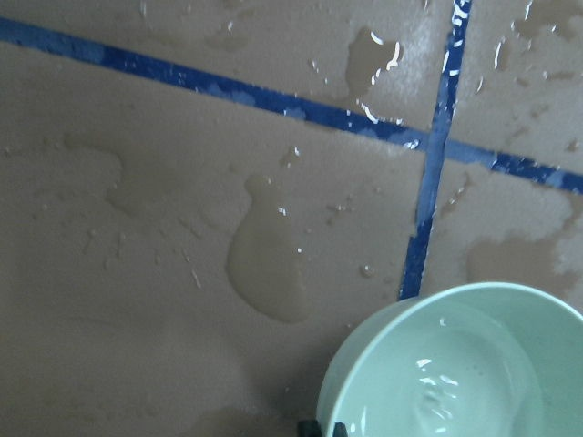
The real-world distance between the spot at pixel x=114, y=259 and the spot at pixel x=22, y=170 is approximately 53 mm.
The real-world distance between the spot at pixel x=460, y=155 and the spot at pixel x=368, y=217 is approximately 58 mm.
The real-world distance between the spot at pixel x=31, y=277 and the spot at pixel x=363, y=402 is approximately 154 mm.
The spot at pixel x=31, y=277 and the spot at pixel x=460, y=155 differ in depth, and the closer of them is the spot at pixel x=31, y=277.
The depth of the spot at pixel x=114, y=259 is 184 mm.
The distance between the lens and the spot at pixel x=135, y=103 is 187 mm.
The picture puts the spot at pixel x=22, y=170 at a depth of 178 mm.
